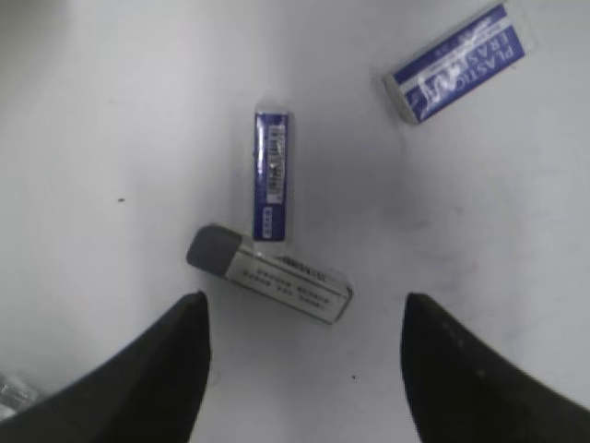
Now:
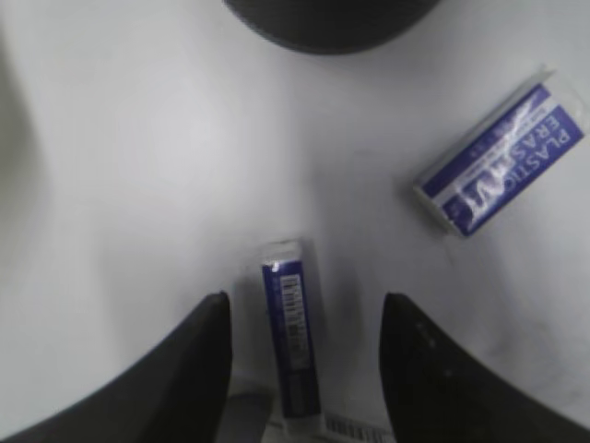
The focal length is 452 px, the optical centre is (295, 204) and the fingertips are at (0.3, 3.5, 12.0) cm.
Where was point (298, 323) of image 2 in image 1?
[277, 165]
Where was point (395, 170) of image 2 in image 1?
[373, 61]
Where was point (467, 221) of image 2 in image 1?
[422, 110]
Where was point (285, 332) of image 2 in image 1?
[266, 171]
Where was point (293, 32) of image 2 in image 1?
out of view
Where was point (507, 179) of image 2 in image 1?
[459, 79]
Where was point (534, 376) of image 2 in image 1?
[446, 248]
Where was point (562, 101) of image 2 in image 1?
[514, 22]
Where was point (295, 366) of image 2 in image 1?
[269, 200]
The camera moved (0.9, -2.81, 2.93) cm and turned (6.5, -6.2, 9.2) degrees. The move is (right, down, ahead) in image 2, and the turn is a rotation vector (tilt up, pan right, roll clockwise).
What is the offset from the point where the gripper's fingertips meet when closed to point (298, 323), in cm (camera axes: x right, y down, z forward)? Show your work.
Same point in image 1: (277, 165)
Lens distortion: small
Without the rotation = (277, 165) rotated by (-6.5, 6.2, -9.2) degrees = (324, 216)
Disparity in y = 216 − 323 = -107 px
Pixels from centre = 216 − 204 = 12 px
Depth = (focal length × move down − pixels from centre × move ahead) ÷ disparity = (452 × (-2.81) − 12 × 2.93) ÷ (-107) = (-1270.12 − 35.16) ÷ (-107) = -1305.28 ÷ (-107) = 12.2 cm
Right of the camera = (x − centre x) × depth ÷ focal length = (298 − 295) × 12.2 ÷ 452 = 0.1 cm
Down from the camera = (y − centre y) × depth ÷ focal length = (323 − 204) × 12.2 ÷ 452 = 3.2 cm
From the fingertips = (right, down, depth) − fingertips = (0.1, 3.2, 12.2) − (0.3, 3.5, 12.0) = (-0.2, -0.3, 0.2) cm
Is that point where the fingertips would close? yes
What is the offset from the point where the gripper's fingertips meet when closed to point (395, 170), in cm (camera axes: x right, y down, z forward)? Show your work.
Same point in image 1: (373, 61)
Lens distortion: small
Without the rotation = (373, 61) rotated by (-6.5, 6.2, -9.2) degrees = (401, 99)
Disparity in y = 99 − 170 = -71 px
Pixels from centre = 99 − 204 = -105 px
Depth = (focal length × move down − pixels from centre × move ahead) ÷ disparity = (452 × (-2.81) − (-105) × 2.93) ÷ (-71) = (-1270.12 − (-307.65)) ÷ (-71) = -962.47 ÷ (-71) = 13.6 cm
Right of the camera = (x − centre x) × depth ÷ focal length = (395 − 295) × 13.6 ÷ 452 = 3.0 cm
Down from the camera = (y − centre y) × depth ÷ focal length = (170 − 204) × 13.6 ÷ 452 = -1.0 cm
From the fingertips = (right, down, depth) − fingertips = (3.0, -1.0, 13.6) − (0.3, 3.5, 12.0) = (2.7, -4.5, 1.6) cm
Is that point where the fingertips would close? no
